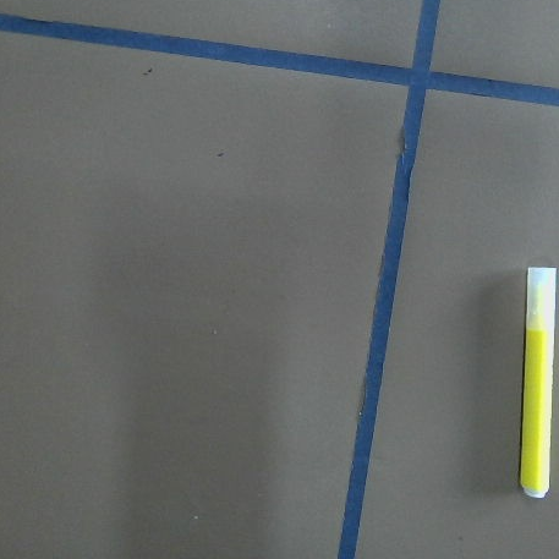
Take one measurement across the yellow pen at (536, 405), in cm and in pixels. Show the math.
Real size ~ 13.4 cm
Opposite edges: (534, 497), (541, 268)
Size in the image = sqrt((541 - 534)**2 + (497 - 268)**2) = 229 px
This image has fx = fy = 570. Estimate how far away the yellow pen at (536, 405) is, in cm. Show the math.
Distance from the camera = focal length * real size / size in the image = 570 * 13.4 / 229 = 33.4 cm
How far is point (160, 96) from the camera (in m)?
0.337
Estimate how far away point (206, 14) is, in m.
0.335
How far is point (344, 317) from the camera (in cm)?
33.8
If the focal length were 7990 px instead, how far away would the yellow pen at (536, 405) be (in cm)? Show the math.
Distance from the camera = focal length * real size / size in the image = 7990 * 13.4 / 229 = 467.5 cm
